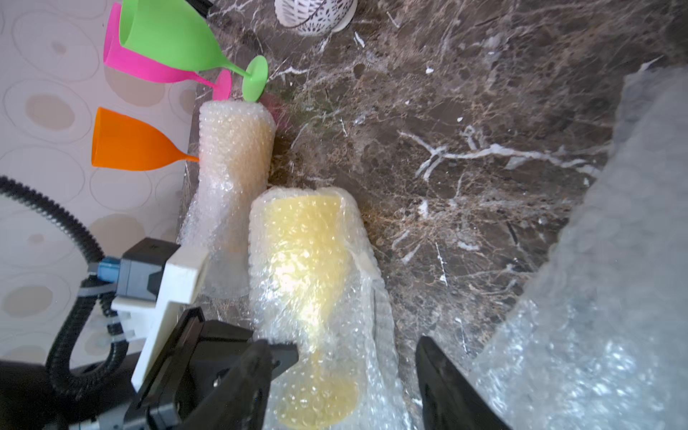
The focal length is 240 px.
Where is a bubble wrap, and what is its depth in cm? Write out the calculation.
Pixel: (319, 297)
Edge pixels: (253, 317), (389, 302)
Apparent span = sqrt((389 - 253)^2 + (317 - 302)^2) = 137 px
True span: about 12.4 cm
Depth = focal length * true span / apparent span = 240 * 12.4 / 137 = 21.7 cm
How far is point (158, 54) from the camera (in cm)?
29.7
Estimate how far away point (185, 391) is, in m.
0.17
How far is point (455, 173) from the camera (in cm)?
20.5
